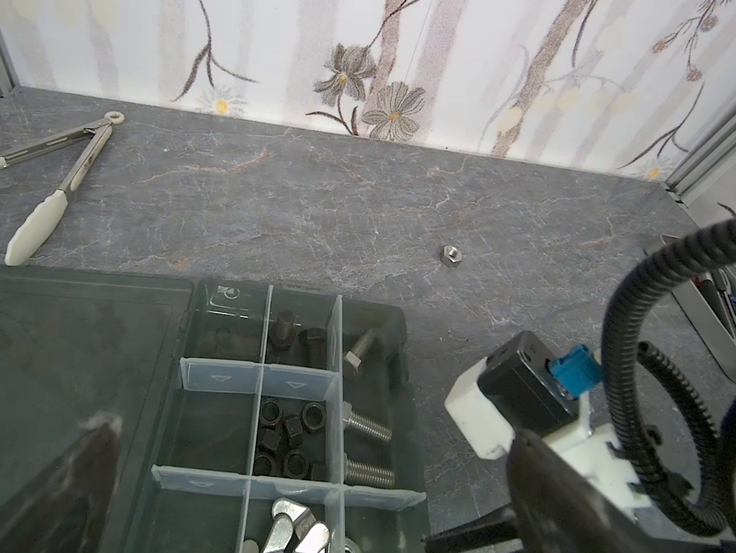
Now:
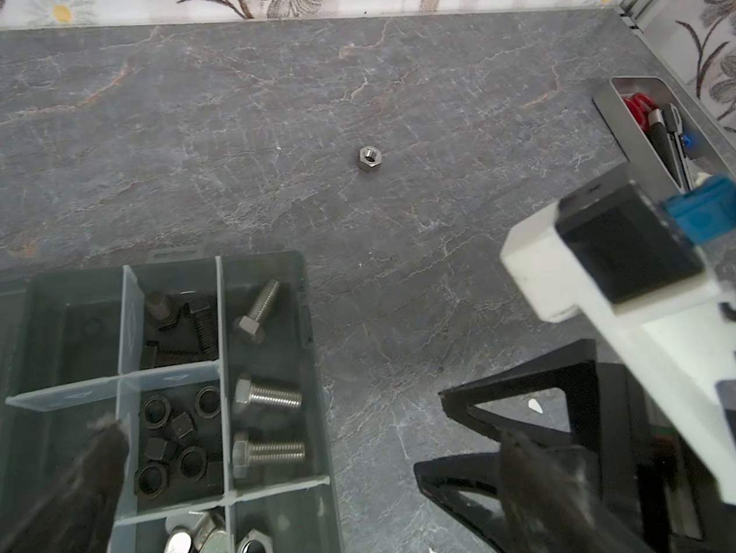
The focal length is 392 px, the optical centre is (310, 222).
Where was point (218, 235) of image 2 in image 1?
[325, 287]
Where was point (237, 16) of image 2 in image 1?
[347, 132]
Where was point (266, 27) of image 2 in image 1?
[370, 143]
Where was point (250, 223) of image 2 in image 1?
[351, 284]
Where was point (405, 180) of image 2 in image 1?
[480, 279]
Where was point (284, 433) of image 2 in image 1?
[372, 462]
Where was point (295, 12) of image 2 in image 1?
[392, 137]
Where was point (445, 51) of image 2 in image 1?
[514, 188]
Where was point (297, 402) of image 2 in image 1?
[387, 436]
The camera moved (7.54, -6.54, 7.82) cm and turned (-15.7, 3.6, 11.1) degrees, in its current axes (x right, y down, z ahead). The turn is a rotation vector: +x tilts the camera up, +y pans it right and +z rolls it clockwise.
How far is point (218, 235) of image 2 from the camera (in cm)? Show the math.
In image 1: (325, 287)
Lens distortion: small
Without the rotation = (325, 287) rotated by (15.7, -3.6, -11.1) degrees = (302, 178)
Disparity in x = 302 - 218 = 84 px
Pixels from centre = 302 - 310 = -8 px
Depth = (focal length * move right - pixels from centre * move ahead) / disparity = (392 * 7.54 - (-8) * 7.82) / 84 = (2955.68 - (-62.56)) / 84 = 3018.24 / 84 = 35.9 cm
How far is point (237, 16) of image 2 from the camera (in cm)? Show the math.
In image 1: (347, 132)
Lens distortion: small, but non-square pixels can throw off triangulation
Depth: about 53.7 cm
